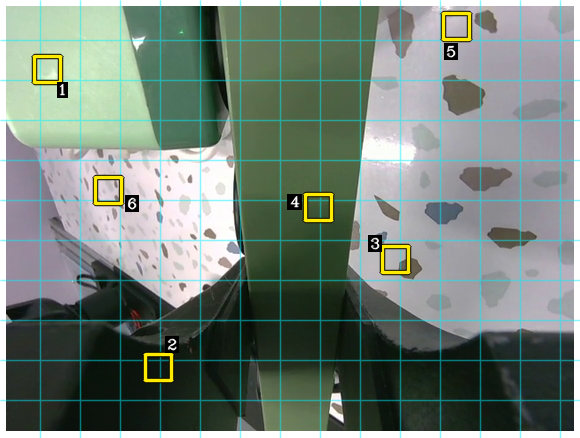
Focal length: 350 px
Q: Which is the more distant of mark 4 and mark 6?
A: Mark 6.
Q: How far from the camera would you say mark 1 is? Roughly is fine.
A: Around 66 mm.
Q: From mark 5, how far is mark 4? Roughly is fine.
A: Around 116 mm.
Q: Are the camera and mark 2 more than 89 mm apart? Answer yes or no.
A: No.
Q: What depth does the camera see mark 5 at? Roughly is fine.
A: Around 143 mm.
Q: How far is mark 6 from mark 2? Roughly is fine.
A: Around 465 mm.
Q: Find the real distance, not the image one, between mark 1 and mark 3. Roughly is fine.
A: Around 184 mm.
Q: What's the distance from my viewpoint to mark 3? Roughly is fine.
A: Around 207 mm.
